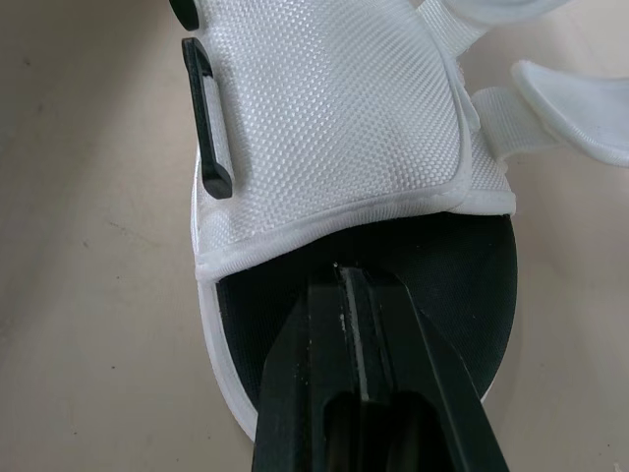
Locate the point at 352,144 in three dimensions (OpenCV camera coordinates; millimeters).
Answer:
(8, -21, 87)

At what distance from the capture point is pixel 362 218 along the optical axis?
86 mm

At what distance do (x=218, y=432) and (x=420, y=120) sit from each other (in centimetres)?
9.0

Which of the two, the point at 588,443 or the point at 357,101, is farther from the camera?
the point at 588,443

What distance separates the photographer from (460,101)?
0.352 ft

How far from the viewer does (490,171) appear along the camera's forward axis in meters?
0.116

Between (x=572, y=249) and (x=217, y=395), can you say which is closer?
(x=217, y=395)

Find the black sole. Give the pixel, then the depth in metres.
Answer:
(481,296), 0.111 metres

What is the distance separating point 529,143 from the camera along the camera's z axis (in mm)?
113

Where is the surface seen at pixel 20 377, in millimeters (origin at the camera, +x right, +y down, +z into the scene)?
(-71, 34, 90)

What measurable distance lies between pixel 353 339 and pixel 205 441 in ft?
0.172

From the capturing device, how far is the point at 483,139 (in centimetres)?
11.9

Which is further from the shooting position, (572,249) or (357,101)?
(572,249)

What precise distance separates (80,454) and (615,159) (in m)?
0.151

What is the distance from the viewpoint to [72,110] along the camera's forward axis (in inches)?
5.19

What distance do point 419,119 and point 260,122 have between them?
4.0 cm

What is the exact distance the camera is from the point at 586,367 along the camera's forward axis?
0.121m

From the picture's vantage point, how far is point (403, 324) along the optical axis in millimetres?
65
